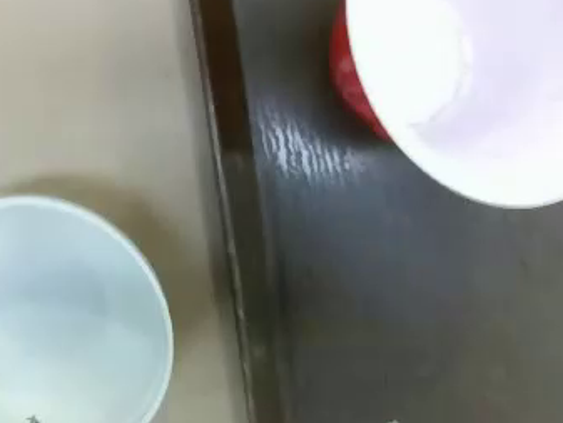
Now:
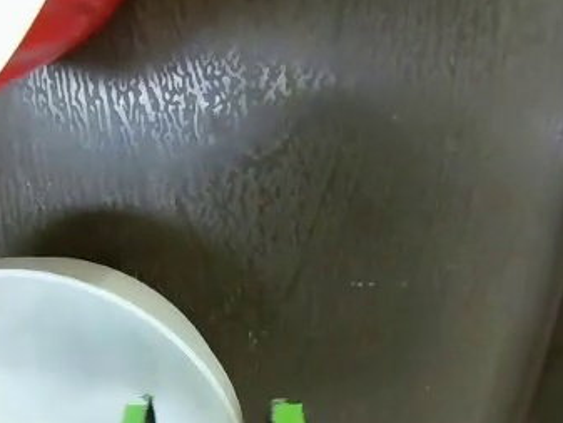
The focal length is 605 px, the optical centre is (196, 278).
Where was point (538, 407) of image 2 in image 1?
out of view
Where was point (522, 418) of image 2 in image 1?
out of view
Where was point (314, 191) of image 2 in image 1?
out of view
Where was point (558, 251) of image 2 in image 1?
out of view
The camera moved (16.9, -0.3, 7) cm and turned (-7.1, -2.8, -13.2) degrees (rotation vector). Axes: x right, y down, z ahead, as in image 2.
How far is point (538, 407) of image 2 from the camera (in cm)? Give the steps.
Match in image 1: out of view, so can't triangulate
Estimated depth ≈ 19.4 cm
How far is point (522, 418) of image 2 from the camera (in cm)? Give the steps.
Match in image 1: out of view, so can't triangulate
Estimated depth ≈ 20.0 cm
